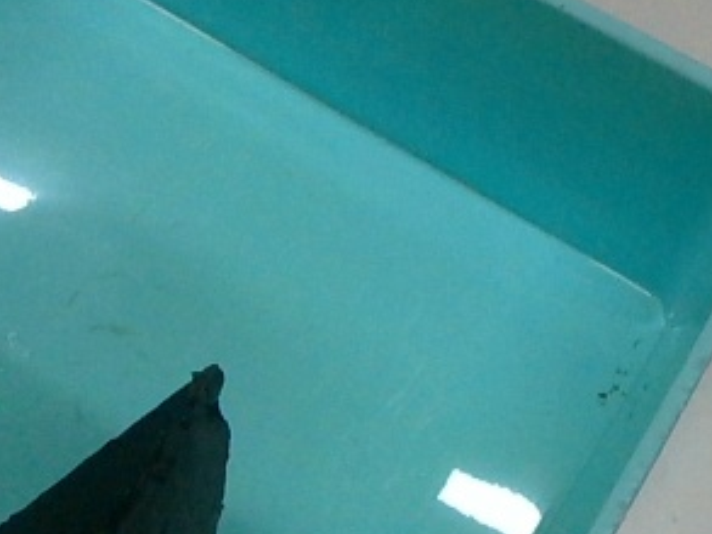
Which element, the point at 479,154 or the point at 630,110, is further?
the point at 479,154

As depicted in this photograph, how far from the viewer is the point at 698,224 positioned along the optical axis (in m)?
0.221

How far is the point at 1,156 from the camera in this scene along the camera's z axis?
315mm

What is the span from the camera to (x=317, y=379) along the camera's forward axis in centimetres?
27.4

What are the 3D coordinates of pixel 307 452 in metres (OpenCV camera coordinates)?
(-0.012, 0.049, 0.268)

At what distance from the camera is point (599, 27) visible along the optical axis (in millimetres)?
184

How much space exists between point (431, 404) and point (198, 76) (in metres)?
0.128

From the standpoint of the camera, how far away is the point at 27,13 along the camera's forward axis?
334 millimetres

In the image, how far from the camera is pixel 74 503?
0.281 ft

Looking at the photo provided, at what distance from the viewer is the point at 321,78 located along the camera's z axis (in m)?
0.292

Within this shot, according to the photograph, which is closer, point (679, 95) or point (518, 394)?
point (679, 95)

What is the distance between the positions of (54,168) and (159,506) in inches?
9.36

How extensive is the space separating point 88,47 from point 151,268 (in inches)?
3.21

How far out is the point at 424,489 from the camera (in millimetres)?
260

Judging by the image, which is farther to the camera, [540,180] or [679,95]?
[540,180]

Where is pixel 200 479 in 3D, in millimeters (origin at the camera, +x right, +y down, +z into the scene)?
(-14, 20, 98)

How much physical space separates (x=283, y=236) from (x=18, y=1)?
0.126 meters

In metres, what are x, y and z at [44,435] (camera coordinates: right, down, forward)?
(-0.080, 0.044, 0.281)

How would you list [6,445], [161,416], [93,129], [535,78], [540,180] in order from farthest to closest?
[93,129] → [6,445] → [540,180] → [535,78] → [161,416]

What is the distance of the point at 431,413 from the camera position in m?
0.266

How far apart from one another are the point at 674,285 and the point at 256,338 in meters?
0.116

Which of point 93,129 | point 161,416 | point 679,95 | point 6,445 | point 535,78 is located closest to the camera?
point 161,416

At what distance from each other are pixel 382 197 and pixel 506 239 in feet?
0.127
